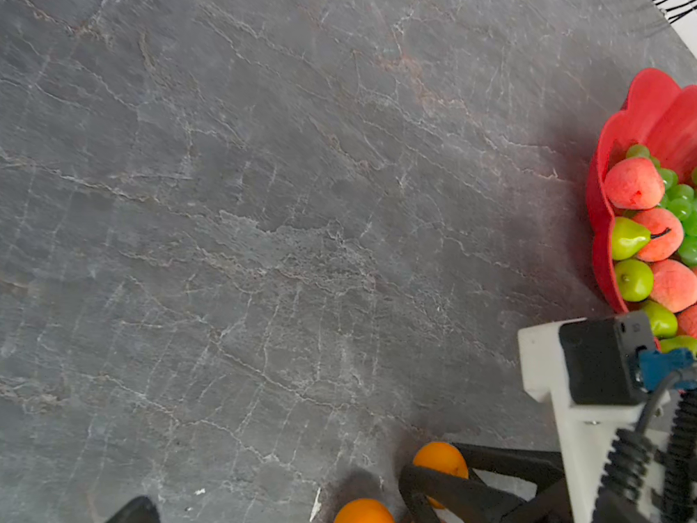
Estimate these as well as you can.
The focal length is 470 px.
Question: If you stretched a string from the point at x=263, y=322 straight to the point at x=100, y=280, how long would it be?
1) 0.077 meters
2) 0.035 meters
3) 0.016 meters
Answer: 1)

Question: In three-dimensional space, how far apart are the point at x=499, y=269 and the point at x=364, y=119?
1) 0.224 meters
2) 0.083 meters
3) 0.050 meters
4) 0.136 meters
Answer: 4)

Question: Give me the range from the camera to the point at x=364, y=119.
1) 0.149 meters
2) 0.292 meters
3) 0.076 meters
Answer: 2)

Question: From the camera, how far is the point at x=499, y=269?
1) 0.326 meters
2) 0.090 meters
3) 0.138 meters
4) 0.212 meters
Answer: 1)

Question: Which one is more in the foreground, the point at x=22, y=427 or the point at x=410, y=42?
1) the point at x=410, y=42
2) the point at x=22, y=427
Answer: 2)

